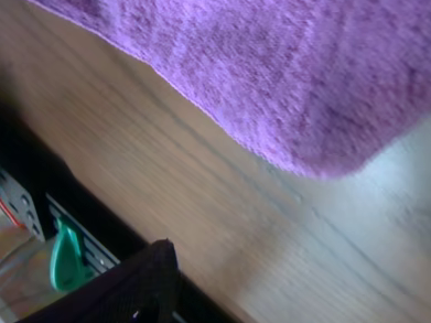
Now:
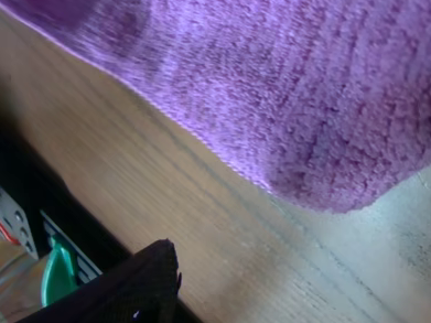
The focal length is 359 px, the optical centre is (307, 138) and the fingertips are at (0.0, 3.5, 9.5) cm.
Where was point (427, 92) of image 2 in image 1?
[406, 63]
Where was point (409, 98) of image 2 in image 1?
[391, 70]
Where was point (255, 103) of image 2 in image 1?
[254, 80]
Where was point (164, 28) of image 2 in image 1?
[171, 14]
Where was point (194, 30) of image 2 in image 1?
[199, 15]
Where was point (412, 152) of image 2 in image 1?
[395, 119]
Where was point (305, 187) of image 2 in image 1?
[301, 155]
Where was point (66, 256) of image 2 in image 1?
[73, 237]
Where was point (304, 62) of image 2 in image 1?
[299, 40]
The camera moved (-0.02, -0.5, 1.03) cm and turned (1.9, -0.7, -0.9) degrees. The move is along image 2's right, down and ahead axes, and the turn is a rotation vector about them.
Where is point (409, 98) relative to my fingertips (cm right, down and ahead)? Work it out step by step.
Same point in image 1: (391, 70)
Lens distortion: small
Corrected for the turn = (391, 70) rotated by (-1.9, 0.7, 0.9) degrees = (396, 83)
Parallax in y = 83 − 98 = -15 px
Pixels from centre = 83 − 138 = -55 px
Depth = (focal length × move down − pixels from centre × move ahead) / parallax = (359 × (-0.5) − (-55) × 1.03) / (-15) = (-179.5 − (-56.65)) / (-15) = -122.85 / (-15) = 8.2 cm
Right of the camera = (x − centre x) × depth / focal length = (409 − 307) × 8.2 / 359 = 2.3 cm
Down from the camera = (y − centre y) × depth / focal length = (98 − 138) × 8.2 / 359 = -0.9 cm
From the fingertips = (right, down, depth) − fingertips = (2.3, -0.9, 8.2) − (0.0, 3.5, 9.5) = (2.3, -4.4, -1.3) cm
Would closing now pinch that exact spot? no
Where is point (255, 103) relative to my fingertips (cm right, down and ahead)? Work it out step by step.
Same point in image 1: (254, 80)
Lens distortion: small
Corrected for the turn = (254, 80) rotated by (-1.9, 0.7, 0.9) degrees = (260, 91)
Parallax in y = 91 − 103 = -12 px
Pixels from centre = 91 − 138 = -47 px
Depth = (focal length × move down − pixels from centre × move ahead) / parallax = (359 × (-0.5) − (-47) × 1.03) / (-12) = (-179.5 − (-48.41)) / (-12) = -131.09 / (-12) = 10.9 cm
Right of the camera = (x − centre x) × depth / focal length = (255 − 307) × 10.9 / 359 = -1.6 cm
Down from the camera = (y − centre y) × depth / focal length = (103 − 138) × 10.9 / 359 = -1.1 cm
From the fingertips = (right, down, depth) − fingertips = (-1.6, -1.1, 10.9) − (0.0, 3.5, 9.5) = (-1.6, -4.6, 1.4) cm
Would closing now pinch that exact spot? no
